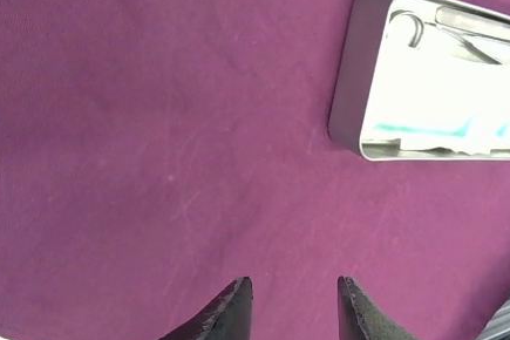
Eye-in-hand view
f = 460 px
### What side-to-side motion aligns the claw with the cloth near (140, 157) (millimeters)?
73 millimeters to the left

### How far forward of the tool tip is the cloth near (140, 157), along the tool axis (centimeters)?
about 7.3 centimeters

